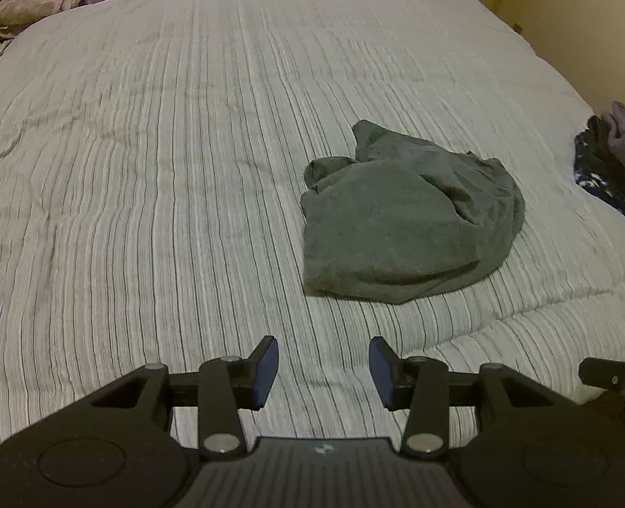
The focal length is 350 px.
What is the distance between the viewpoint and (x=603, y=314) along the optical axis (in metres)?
0.39

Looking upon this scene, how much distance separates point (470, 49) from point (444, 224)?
2.181ft

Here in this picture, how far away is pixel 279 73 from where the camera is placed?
1.864 ft

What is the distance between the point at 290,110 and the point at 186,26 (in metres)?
0.41

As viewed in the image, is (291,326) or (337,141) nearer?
(291,326)

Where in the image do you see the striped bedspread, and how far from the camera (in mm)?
(168, 172), 434 mm

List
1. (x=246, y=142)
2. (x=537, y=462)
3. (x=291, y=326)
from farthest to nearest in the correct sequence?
(x=246, y=142) → (x=291, y=326) → (x=537, y=462)

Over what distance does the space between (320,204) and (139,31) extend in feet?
2.14

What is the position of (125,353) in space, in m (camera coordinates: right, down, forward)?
(-0.193, 0.100, 0.309)

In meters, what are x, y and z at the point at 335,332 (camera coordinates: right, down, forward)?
(0.023, 0.080, 0.347)

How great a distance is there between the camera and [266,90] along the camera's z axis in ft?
1.76

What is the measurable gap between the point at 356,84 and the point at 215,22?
1.278 feet

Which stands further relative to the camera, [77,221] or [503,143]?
[503,143]

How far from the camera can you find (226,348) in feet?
1.08

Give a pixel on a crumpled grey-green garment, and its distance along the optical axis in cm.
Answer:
[405,223], 39.6 cm

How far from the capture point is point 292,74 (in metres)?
0.57

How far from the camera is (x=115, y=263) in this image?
35.6cm

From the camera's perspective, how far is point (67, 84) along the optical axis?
0.50 meters

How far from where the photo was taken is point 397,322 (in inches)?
14.07
